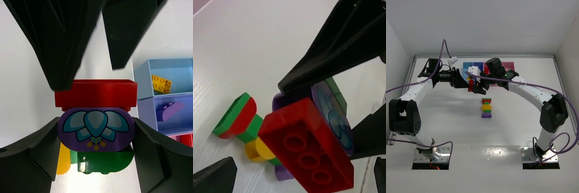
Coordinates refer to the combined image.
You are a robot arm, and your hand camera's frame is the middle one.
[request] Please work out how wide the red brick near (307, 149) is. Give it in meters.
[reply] 0.037 m
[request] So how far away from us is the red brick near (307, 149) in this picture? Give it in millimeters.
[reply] 144 mm
